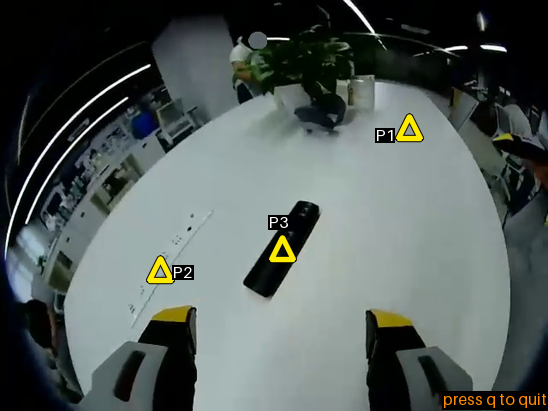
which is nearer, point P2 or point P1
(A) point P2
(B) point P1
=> (A) point P2
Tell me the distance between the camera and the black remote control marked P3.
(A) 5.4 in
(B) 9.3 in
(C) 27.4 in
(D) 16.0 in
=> (B) 9.3 in
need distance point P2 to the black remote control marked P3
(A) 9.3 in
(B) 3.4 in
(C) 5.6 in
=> (A) 9.3 in
